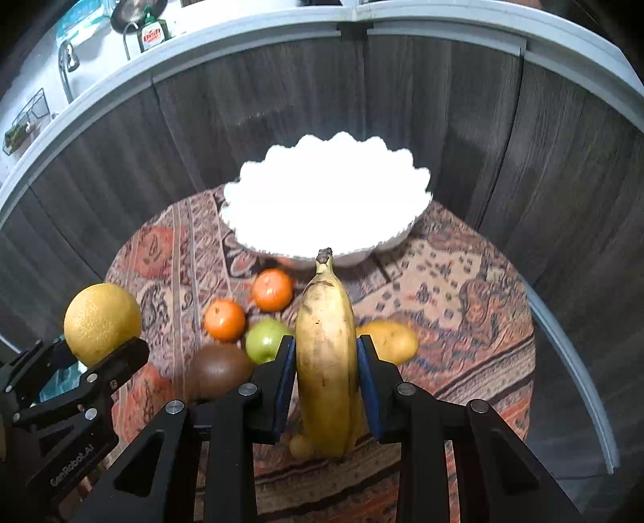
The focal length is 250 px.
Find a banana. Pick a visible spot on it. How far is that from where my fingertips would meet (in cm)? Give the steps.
Where the fingertips would meet: pixel (327, 345), depth: about 12.9 cm
Banana: pixel (326, 354), depth: about 10.3 cm
Forward = object depth - fingertip depth = 10.3 - 12.9 = -2.6 cm
Right of the fingertips: about -0.1 cm
Down from the fingertips: about -0.3 cm
Total distance = sqrt(forward^2 + right^2 + down^2) = sqrt((-2.6)^2 + (-0.1)^2 + (-0.3)^2) = 2.6 cm
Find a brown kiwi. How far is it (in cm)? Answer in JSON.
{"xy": [219, 369], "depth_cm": 19.5}
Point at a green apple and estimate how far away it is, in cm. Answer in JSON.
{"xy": [265, 340], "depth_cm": 21.3}
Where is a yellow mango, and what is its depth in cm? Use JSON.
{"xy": [393, 342], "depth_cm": 20.9}
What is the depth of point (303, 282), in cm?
29.8
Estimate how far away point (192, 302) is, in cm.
29.4
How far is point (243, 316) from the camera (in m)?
0.257
